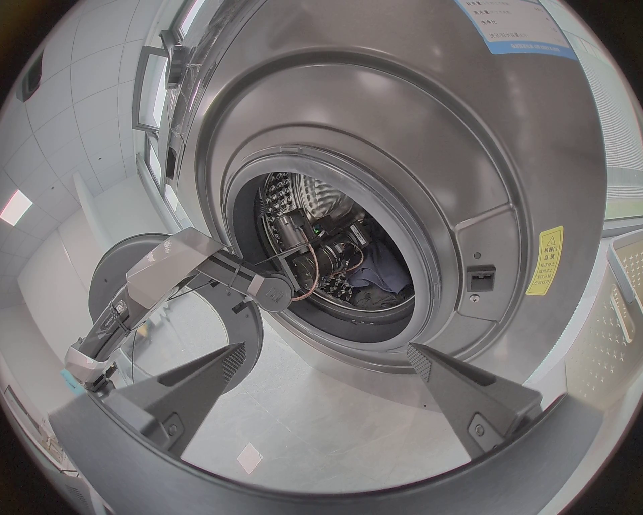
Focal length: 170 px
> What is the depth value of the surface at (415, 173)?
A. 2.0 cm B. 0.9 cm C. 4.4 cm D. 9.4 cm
D. 9.4 cm
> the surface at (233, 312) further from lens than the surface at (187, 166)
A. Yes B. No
A. Yes
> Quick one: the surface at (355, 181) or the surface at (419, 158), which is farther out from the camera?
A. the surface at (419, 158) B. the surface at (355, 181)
B. the surface at (355, 181)
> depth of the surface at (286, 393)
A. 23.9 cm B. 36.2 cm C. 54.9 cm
C. 54.9 cm
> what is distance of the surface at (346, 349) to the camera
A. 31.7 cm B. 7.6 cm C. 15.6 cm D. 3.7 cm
A. 31.7 cm
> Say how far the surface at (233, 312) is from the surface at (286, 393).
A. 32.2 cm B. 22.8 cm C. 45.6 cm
C. 45.6 cm
